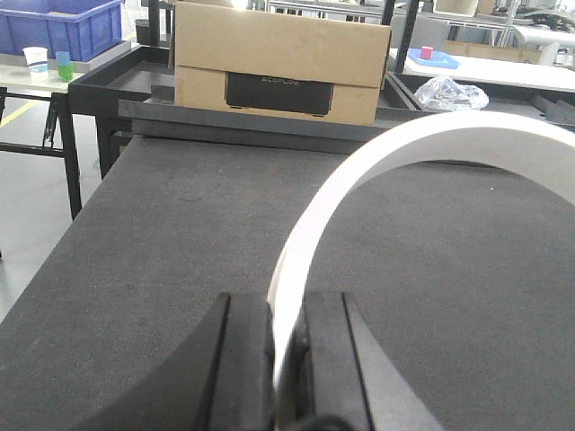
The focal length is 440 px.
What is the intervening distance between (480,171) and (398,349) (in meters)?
0.65

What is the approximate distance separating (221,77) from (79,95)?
640mm

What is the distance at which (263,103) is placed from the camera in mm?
1024

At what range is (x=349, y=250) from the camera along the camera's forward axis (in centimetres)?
72.7

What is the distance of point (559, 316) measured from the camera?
63.6 centimetres

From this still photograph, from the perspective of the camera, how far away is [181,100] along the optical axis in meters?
1.02

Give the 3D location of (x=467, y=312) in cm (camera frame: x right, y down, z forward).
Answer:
(26.7, 16.6, 62.5)

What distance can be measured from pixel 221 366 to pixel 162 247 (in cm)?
62.9

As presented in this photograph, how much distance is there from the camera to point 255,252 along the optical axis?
0.69 m

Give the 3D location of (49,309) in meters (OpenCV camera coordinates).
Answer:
(-0.282, 0.143, 0.556)

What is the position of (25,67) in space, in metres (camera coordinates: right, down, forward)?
(-0.853, -0.431, 1.522)

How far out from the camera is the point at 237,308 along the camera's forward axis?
0.10 metres

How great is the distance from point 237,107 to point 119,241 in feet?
1.51

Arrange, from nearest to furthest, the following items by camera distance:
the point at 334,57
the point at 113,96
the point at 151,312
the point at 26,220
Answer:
the point at 151,312, the point at 334,57, the point at 113,96, the point at 26,220

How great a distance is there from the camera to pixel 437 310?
2.040 feet

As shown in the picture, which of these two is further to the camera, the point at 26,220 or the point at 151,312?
the point at 26,220

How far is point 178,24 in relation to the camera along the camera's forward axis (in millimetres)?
930

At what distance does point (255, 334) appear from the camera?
0.09 metres

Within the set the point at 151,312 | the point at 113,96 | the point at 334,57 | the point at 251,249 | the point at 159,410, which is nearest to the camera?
the point at 159,410

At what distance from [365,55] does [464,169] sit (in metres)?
0.36

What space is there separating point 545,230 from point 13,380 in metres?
0.88

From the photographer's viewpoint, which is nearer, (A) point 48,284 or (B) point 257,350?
(B) point 257,350
